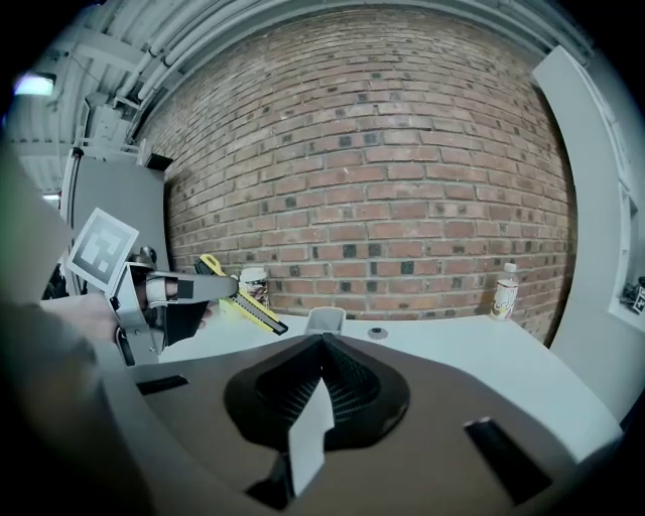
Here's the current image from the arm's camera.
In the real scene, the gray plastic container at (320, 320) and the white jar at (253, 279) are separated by 0.243 m, point to point.
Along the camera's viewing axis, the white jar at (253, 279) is 0.452 m out.
